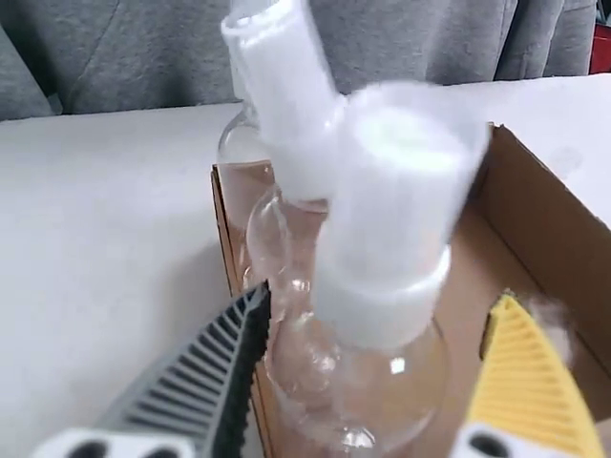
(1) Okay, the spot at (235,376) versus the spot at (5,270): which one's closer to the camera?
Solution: The spot at (235,376) is the nearer one.
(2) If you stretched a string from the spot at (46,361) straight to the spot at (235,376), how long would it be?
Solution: Estimated: 0.19 meters.
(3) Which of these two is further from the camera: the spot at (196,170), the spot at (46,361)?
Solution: The spot at (196,170) lies farther out.
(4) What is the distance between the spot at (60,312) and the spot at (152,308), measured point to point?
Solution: Looks like 0.06 meters.
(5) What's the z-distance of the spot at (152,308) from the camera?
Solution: Depth: 0.26 meters.
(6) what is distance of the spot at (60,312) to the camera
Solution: 0.26 meters or so.
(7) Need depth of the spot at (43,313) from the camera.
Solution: Somewhere near 0.26 meters.
